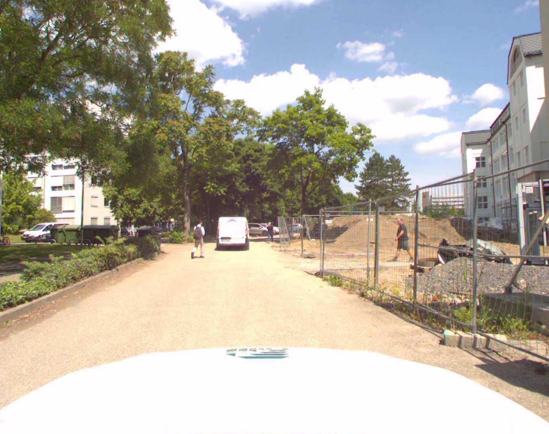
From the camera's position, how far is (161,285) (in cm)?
948

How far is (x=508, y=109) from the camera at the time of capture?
63246mm

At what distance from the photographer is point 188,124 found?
26.3 m

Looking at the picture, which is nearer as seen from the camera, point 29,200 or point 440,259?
point 440,259

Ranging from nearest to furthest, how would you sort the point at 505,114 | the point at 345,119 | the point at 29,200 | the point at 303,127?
1. the point at 303,127
2. the point at 345,119
3. the point at 29,200
4. the point at 505,114

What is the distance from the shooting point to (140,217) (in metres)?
41.8

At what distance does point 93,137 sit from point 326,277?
7988 mm

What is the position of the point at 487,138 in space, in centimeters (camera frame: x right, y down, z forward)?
(4230, -1567, 7983)

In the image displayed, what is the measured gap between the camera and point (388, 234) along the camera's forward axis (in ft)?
92.6

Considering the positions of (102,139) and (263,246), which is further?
(263,246)

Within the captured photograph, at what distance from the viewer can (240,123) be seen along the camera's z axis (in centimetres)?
3111

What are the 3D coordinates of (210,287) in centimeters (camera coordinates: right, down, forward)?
(-161, 169, 947)

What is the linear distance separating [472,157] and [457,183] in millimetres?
84539

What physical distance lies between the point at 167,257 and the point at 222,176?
11920 mm

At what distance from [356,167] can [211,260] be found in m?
14.0

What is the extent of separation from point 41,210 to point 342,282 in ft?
177

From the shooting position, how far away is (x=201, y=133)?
27.0 metres

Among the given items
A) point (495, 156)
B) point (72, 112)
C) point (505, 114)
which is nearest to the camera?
point (72, 112)

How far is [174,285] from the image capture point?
9.48m

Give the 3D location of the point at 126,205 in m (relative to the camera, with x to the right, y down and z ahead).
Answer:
(-16.44, -1.33, 41.91)

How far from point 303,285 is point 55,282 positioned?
553cm

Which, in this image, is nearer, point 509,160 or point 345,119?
point 345,119

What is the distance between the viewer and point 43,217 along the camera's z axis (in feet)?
163
